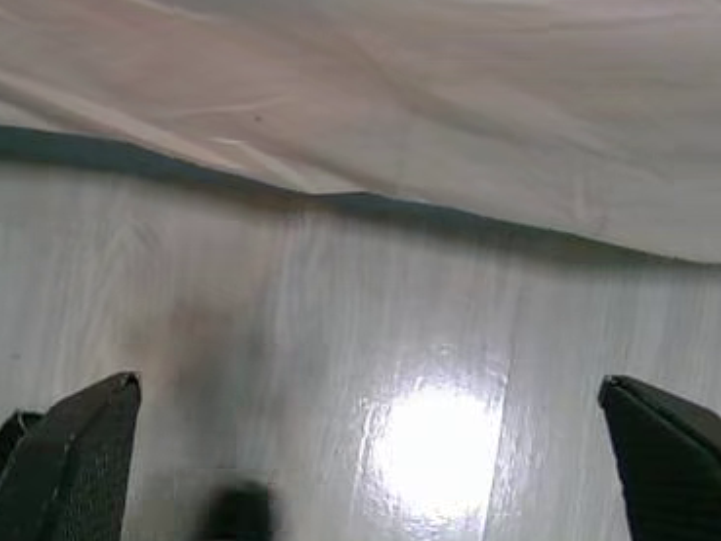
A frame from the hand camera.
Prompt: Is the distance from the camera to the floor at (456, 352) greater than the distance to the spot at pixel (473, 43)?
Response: yep

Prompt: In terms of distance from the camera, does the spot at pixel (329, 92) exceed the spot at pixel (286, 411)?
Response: nope

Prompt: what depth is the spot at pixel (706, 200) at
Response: 455 millimetres

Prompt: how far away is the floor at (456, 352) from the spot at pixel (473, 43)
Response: 380 millimetres

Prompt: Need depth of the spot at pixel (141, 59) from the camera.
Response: 403 millimetres

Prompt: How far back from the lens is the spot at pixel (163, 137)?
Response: 455 millimetres

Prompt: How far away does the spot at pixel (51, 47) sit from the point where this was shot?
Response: 406 millimetres

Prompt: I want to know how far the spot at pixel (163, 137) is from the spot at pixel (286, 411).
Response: 300 millimetres

